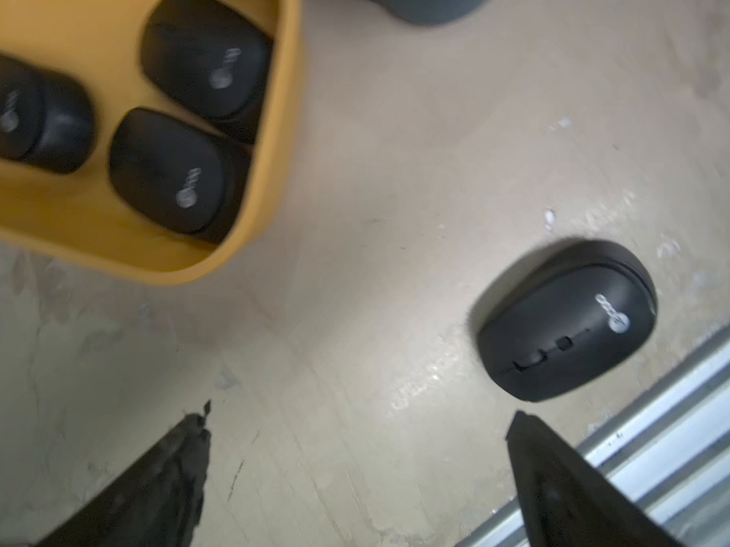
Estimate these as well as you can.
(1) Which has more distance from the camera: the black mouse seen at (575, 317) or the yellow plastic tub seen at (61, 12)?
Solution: the yellow plastic tub
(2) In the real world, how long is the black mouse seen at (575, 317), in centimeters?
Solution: 9.8 cm
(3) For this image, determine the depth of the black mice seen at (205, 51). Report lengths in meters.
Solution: 0.170 m
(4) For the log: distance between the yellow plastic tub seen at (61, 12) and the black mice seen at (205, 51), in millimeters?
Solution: 119 mm
